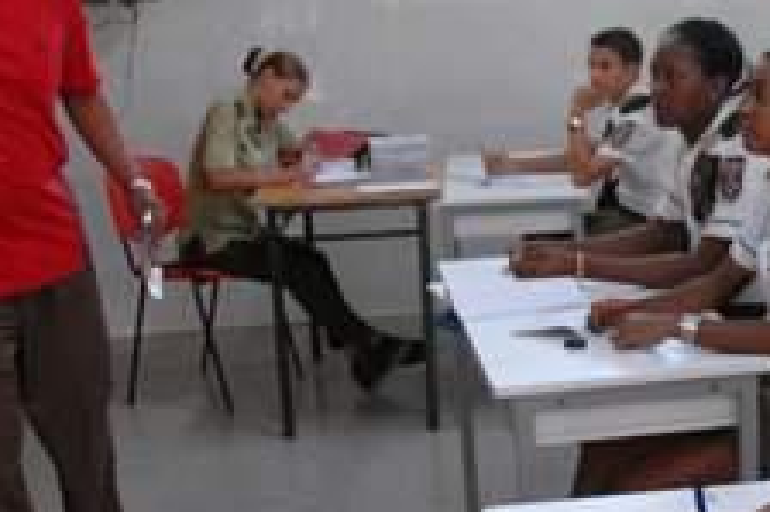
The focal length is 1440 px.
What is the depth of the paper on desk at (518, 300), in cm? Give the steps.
Edge pixels: (450, 301), (582, 291)
True size ≈ 28.9 cm
Apparent size = sqrt((582 - 450)^2 + (301 - 291)^2) = 132 px
Depth = focal length * true size / apparent size = 1440 * 28.9 / 132 = 315.3 cm
